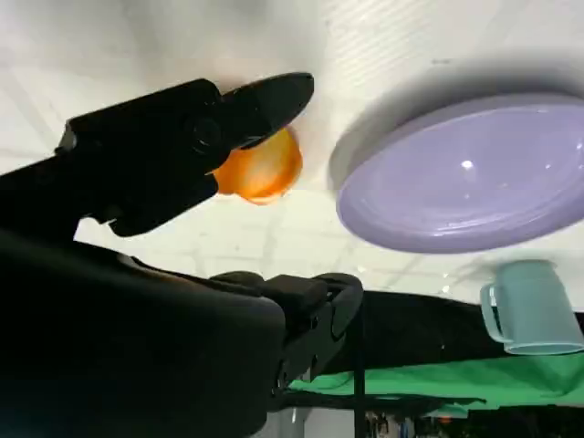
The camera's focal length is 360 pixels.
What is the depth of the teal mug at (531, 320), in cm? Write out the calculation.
Real span ≈ 11.1 cm
Endpoints: (526, 260), (535, 355)
Span in pixels = √((535 − 526)² + (355 − 260)²) = 95 px
Distance from the camera = focal length × real span ÷ span in pixels = 360 × 11.1 ÷ 95 = 42.1 cm
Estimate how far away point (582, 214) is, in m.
0.272
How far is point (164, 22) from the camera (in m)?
0.174
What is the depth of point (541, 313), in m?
0.380
